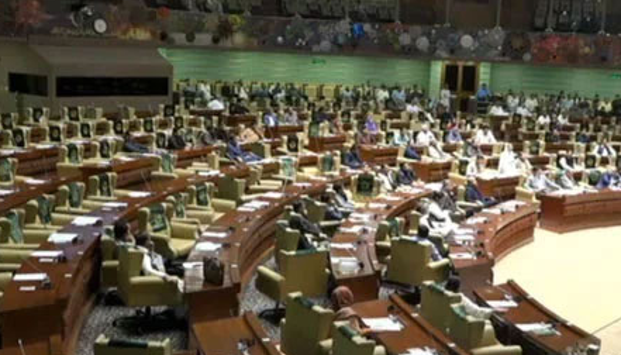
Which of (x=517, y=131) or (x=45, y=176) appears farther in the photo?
(x=517, y=131)

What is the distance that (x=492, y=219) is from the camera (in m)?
13.7

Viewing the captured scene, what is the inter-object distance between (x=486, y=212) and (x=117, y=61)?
1365cm

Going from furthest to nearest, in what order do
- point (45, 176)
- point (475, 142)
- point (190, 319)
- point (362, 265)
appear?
point (475, 142) → point (45, 176) → point (362, 265) → point (190, 319)

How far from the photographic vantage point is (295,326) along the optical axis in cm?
751

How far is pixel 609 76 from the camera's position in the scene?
32.7m

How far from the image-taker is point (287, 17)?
92.3ft

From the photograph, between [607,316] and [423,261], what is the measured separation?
2.76 metres

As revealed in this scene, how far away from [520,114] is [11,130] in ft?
55.3

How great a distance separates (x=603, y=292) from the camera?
39.5 feet

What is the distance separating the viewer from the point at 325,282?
9.78m

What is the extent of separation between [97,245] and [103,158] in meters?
6.03

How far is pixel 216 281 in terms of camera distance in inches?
341

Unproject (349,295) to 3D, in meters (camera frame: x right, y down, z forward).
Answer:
(0.41, 1.23, 8.51)

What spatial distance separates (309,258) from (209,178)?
520 cm

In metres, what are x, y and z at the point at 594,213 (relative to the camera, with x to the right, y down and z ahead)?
(5.84, 0.73, 16.40)

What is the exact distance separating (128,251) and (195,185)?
173 inches

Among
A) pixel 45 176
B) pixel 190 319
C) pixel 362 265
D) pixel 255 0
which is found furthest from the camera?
pixel 255 0

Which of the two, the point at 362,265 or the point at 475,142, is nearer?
the point at 362,265

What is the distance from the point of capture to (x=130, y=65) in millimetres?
24190

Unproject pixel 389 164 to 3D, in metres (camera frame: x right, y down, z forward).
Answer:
(1.88, -0.32, 19.37)

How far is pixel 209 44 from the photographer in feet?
88.5

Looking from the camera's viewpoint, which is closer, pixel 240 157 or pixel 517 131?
pixel 240 157
